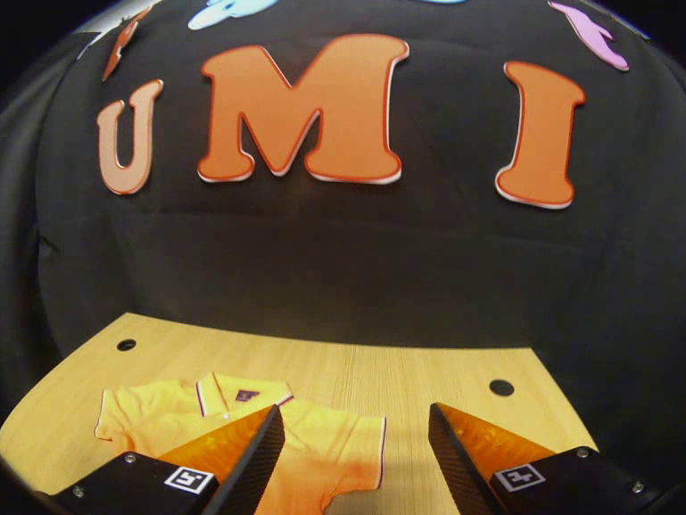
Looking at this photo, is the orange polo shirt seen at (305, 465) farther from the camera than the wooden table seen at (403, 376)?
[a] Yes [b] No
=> b
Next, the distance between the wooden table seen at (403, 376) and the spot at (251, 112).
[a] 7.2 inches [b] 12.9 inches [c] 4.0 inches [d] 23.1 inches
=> d
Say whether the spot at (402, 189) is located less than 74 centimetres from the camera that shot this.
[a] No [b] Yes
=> b
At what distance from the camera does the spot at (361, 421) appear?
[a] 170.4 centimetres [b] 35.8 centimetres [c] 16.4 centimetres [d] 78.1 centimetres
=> b
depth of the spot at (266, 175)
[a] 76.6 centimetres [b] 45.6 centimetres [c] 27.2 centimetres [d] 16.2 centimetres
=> b
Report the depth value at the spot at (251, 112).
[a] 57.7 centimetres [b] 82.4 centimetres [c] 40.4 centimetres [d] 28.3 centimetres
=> c
